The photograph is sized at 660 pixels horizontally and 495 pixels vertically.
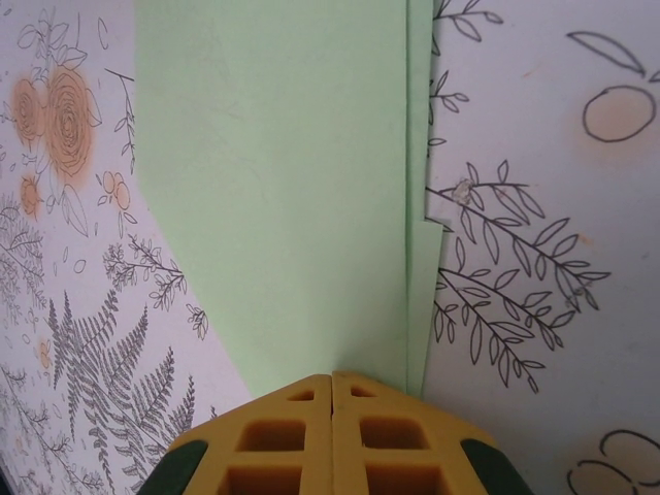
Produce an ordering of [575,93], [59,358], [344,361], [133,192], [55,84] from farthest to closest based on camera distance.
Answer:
1. [59,358]
2. [55,84]
3. [133,192]
4. [344,361]
5. [575,93]

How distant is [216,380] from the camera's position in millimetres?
123

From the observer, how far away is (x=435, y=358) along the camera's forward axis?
80 millimetres

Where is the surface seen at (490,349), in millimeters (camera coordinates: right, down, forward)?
(29, 18, 73)

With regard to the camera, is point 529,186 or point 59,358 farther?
point 59,358

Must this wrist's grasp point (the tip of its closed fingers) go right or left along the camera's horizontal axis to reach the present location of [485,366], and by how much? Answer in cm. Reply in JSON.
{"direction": "right", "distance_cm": 2.8}

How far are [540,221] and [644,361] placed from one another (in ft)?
0.08

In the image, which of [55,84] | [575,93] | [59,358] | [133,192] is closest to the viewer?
[575,93]

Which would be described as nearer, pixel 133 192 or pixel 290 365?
pixel 290 365

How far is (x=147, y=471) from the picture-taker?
6.17 inches

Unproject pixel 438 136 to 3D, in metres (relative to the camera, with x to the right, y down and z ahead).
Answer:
(0.020, -0.020, 0.074)

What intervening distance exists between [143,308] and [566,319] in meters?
0.13

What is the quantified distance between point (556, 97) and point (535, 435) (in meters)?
0.06

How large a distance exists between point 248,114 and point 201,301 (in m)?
0.06

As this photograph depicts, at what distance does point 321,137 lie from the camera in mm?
87

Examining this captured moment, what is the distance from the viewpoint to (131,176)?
0.450 ft

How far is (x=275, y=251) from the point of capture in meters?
0.10

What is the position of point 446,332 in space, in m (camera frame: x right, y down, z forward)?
(0.022, 0.016, 0.078)

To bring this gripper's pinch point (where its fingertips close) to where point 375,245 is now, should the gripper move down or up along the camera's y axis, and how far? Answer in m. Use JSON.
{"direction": "up", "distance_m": 0.034}

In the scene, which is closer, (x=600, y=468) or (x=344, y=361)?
(x=600, y=468)

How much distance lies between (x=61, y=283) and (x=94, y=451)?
0.260ft

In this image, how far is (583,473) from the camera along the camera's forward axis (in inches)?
2.63

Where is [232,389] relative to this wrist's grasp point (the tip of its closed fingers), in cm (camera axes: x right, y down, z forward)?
(-2.9, 0.8, 2.5)

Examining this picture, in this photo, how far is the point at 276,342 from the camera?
0.10 meters

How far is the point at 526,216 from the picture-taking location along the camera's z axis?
0.07 meters

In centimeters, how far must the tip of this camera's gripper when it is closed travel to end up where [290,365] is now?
1.5
